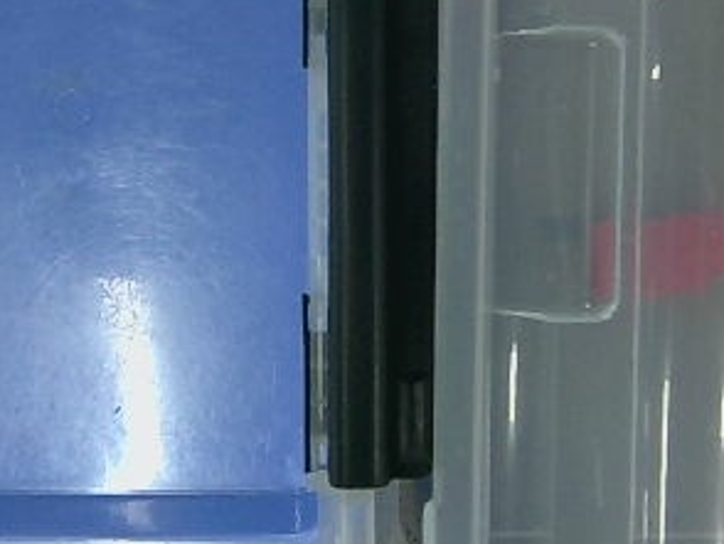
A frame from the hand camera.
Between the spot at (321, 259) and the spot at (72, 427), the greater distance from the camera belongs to the spot at (72, 427).
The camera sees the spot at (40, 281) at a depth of 50.5 cm.
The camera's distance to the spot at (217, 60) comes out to 49.8 cm.
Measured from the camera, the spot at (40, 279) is 50.5 cm away.
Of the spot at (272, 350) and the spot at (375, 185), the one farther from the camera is the spot at (272, 350).
